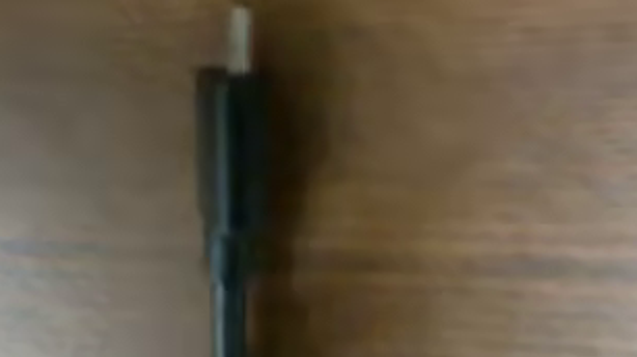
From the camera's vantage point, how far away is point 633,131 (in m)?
0.081

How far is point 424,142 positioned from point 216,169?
25 millimetres

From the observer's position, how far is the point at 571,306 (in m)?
0.087

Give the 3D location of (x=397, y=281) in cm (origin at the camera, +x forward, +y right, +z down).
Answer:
(9.0, 1.0, 1.3)

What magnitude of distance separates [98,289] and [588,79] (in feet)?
0.233

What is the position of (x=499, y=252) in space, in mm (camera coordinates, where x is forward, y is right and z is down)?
(87, 22, 9)

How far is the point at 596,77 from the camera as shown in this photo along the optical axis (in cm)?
8.0

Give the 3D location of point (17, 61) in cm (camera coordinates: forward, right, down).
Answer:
(9.0, -4.2, -1.6)

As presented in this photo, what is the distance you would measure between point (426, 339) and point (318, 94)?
35 mm

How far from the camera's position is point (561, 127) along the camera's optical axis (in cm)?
8.2

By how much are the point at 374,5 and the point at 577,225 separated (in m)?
0.036

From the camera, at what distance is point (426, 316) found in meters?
0.090

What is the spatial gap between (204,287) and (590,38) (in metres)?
0.058

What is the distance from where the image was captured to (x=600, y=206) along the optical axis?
3.29 inches

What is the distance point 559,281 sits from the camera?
8.7 cm

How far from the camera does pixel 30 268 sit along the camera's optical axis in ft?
0.323

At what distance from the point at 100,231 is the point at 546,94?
62mm

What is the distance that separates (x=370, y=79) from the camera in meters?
0.083
